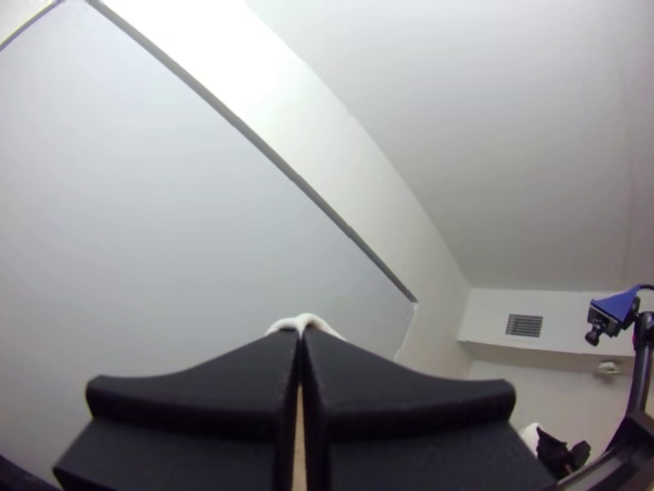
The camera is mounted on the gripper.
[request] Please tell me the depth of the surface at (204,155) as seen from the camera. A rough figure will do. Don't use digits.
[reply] seventy-nine centimetres
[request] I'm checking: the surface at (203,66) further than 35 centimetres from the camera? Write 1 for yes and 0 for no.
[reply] 1
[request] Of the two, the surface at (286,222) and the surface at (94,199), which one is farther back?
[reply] the surface at (286,222)
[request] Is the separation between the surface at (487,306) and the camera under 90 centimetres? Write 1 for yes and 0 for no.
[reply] 0
